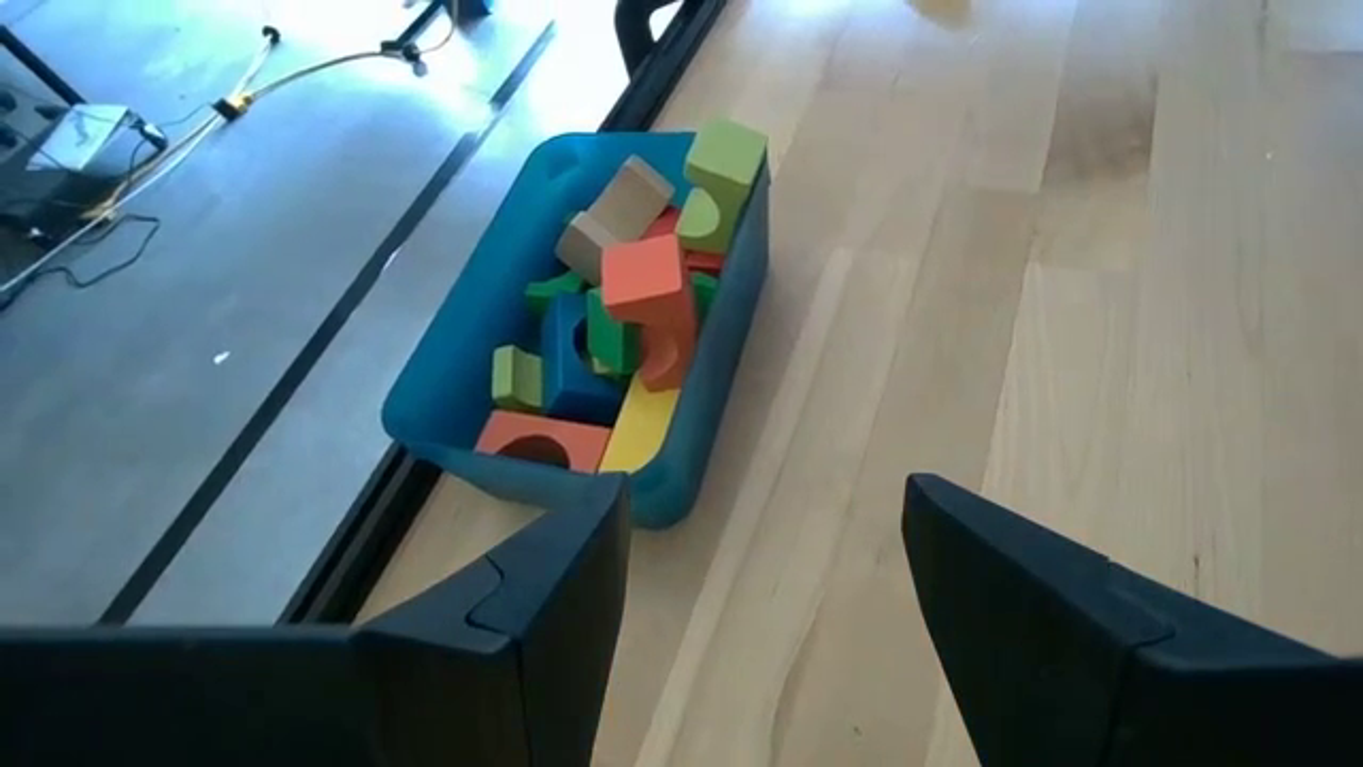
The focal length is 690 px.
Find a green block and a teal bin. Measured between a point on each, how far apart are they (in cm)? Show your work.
Green block: pixel (518, 369), depth ≈ 32.5 cm
Teal bin: pixel (437, 405), depth ≈ 30.1 cm
Offset across the image ≈ 3.4 cm
Depth offset = 32.5 − 30.1 = 2.4 cm
Total distance = √(offset across the image² + depth offset²) = √(3.4² + 2.4²) = 4.2 cm
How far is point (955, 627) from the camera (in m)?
0.09
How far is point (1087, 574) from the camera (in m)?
0.07
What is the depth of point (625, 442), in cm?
28.6
